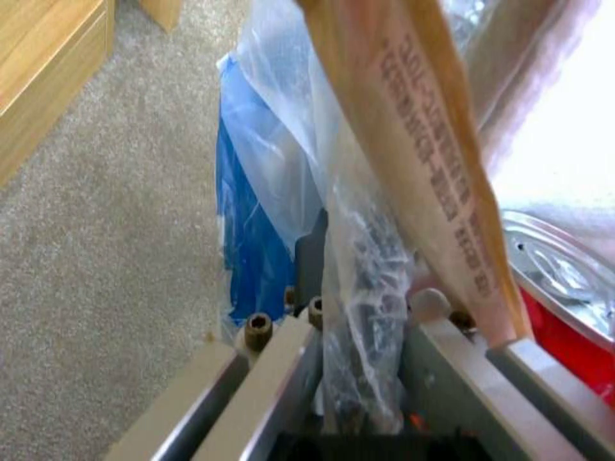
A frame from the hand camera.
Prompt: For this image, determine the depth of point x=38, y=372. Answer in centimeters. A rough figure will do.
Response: 33 centimeters

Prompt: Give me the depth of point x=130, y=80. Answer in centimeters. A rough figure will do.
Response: 46 centimeters

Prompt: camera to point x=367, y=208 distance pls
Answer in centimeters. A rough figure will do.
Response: 9 centimeters

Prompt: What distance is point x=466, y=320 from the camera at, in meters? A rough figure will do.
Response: 0.10 meters

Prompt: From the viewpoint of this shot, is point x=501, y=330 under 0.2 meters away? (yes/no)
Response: Yes

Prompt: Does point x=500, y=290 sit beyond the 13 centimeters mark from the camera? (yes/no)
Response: No

